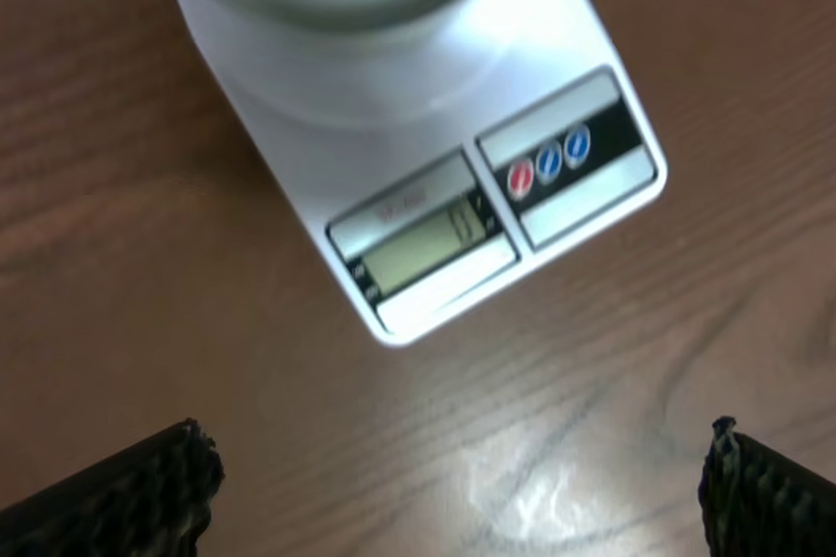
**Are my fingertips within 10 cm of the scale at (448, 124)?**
no

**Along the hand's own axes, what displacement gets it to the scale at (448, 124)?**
left 0.6 cm, up 3.5 cm, forward 15.1 cm

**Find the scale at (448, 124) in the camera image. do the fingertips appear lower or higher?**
lower

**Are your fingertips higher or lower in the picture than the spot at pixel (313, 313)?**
lower

